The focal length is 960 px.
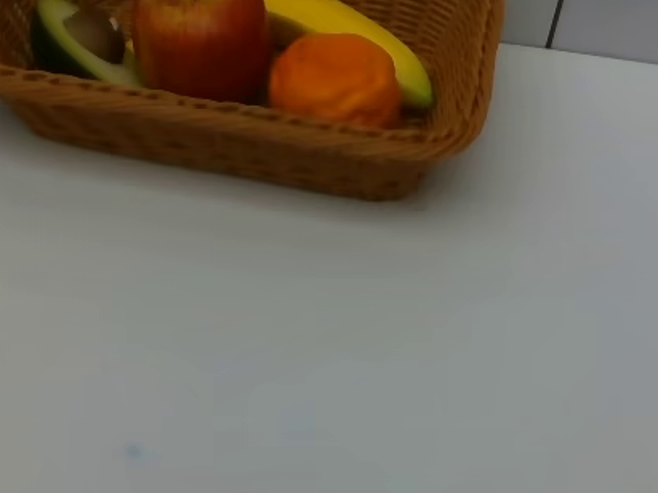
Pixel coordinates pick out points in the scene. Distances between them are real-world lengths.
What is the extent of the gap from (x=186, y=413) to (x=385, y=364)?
0.332 feet

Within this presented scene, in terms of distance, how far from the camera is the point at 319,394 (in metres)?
0.462

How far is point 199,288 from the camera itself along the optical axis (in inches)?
19.92

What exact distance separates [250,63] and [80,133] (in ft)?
0.345

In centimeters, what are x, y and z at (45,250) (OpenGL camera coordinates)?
(-15.3, -0.2, -51.9)

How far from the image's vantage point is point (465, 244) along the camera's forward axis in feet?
1.787

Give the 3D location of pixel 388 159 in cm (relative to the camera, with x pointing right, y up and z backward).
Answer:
(3.1, 4.5, -50.4)

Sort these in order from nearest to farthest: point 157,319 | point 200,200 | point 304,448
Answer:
point 304,448 < point 157,319 < point 200,200

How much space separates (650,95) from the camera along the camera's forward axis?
65.7 centimetres

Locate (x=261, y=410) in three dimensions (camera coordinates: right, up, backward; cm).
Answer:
(-3.2, -7.8, -45.3)

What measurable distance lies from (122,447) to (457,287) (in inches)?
7.75

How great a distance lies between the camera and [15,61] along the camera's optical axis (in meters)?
0.574

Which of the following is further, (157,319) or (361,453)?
(157,319)

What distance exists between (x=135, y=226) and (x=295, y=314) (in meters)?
0.108

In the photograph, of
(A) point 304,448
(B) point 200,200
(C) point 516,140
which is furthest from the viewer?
(C) point 516,140

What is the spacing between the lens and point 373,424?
17.77 inches

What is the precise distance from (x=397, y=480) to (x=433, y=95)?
251mm

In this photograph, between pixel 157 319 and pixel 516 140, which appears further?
pixel 516 140

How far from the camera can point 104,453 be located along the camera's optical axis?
43.1 cm

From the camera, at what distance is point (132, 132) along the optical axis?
1.772 feet

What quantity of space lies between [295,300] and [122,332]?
0.091 m

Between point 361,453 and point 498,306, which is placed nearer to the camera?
point 361,453

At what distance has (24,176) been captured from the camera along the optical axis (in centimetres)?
55.9
